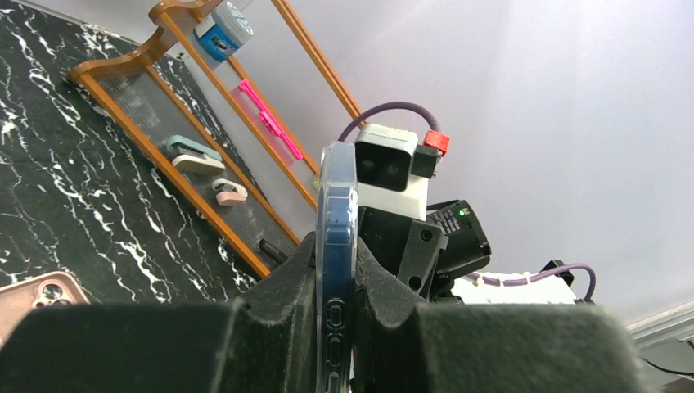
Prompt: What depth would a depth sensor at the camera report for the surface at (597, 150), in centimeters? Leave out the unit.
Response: 68

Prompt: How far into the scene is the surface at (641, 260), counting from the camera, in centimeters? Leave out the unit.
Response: 70

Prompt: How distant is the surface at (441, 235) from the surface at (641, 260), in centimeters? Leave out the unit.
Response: 71

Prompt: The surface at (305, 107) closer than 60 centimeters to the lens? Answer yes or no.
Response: No

